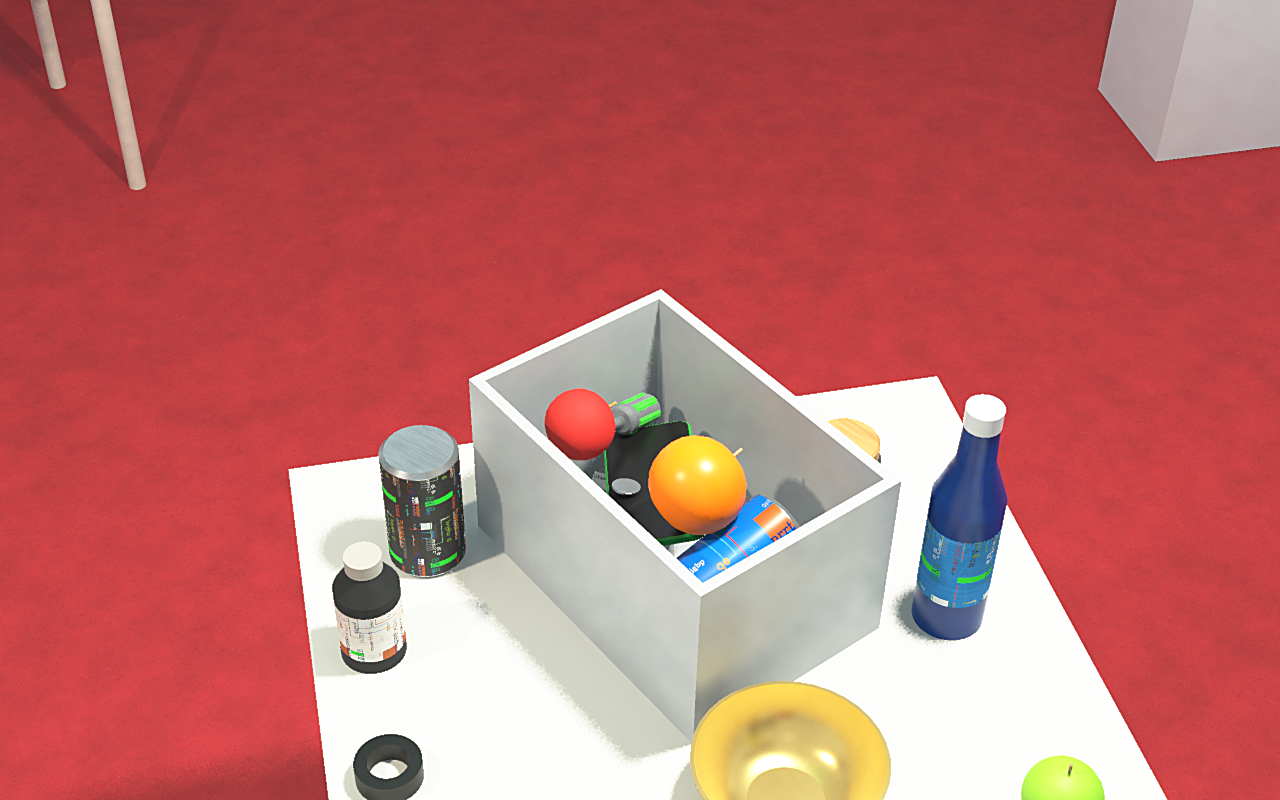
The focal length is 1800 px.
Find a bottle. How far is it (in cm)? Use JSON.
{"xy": [963, 529], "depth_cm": 140.7}
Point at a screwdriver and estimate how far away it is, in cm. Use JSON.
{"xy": [636, 413], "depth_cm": 154.7}
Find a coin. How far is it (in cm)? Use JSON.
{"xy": [626, 486], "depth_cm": 149.0}
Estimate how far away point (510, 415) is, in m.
1.439
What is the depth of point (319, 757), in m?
2.151
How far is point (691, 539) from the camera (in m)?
1.437
